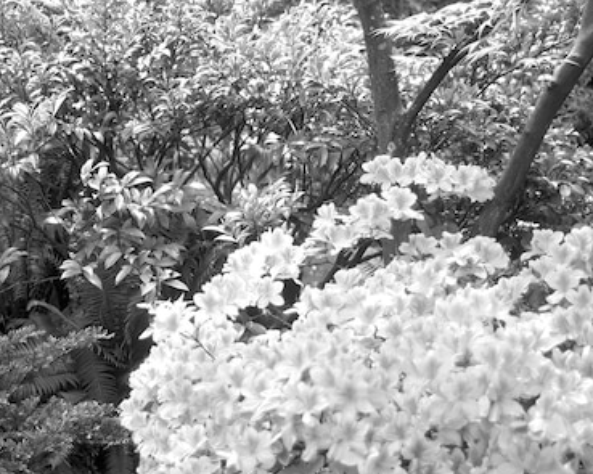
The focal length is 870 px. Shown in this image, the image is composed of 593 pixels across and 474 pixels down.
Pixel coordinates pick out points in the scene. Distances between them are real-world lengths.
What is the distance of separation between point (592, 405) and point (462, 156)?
1625mm

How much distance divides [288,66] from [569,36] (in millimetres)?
1035

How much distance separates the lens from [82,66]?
275 cm

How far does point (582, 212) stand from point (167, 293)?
135 cm

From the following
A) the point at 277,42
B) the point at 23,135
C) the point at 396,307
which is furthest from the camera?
the point at 277,42

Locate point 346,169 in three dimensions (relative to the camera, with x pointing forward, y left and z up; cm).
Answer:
(315, -18, 24)

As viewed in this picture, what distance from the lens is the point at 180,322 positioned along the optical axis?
1.74 meters

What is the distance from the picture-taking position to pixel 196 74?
9.29 ft

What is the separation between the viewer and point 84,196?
281 cm

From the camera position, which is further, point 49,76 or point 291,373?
point 49,76

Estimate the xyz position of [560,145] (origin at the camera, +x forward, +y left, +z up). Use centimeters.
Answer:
(291, -86, 30)

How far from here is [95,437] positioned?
231 centimetres

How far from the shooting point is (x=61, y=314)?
2985 millimetres

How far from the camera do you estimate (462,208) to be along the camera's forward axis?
282 centimetres

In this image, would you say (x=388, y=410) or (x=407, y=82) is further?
(x=407, y=82)

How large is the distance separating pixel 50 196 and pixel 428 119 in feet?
4.41

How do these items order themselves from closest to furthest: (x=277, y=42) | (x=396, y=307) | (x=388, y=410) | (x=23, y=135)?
(x=388, y=410)
(x=396, y=307)
(x=23, y=135)
(x=277, y=42)

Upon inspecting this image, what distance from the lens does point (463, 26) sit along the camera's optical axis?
109 inches

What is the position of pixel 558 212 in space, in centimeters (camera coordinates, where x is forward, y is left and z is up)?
(282, -82, 8)

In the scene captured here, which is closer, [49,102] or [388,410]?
[388,410]

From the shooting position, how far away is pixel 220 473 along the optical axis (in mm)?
1604

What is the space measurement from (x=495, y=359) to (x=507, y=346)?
0.10 ft

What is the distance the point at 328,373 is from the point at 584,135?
3471 mm
